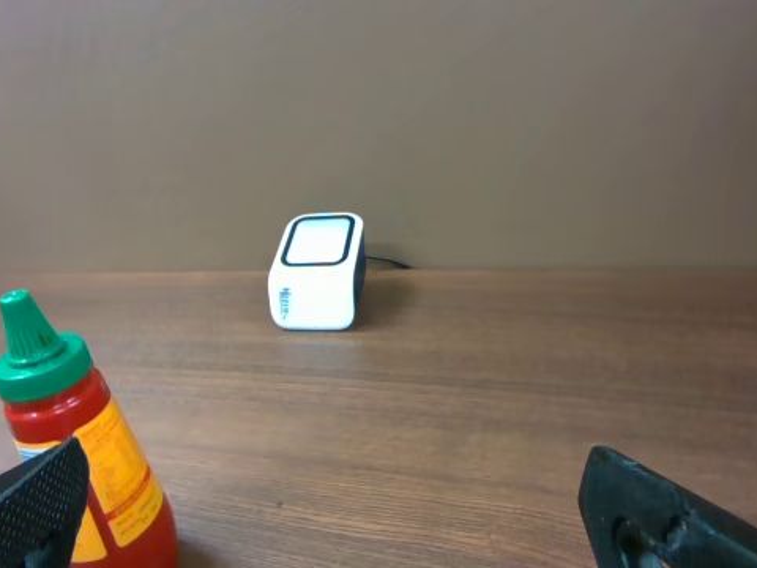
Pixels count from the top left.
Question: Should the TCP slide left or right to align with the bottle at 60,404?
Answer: left

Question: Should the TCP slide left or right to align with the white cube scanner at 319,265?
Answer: left

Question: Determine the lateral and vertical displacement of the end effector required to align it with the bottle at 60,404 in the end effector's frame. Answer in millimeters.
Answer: left 119 and down 68

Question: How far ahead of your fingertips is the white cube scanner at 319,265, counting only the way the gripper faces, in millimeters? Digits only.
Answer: 404

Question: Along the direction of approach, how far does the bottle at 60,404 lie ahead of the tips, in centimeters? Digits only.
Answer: 10.5

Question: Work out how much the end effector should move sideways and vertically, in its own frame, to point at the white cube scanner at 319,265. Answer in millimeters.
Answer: left 18 and down 128

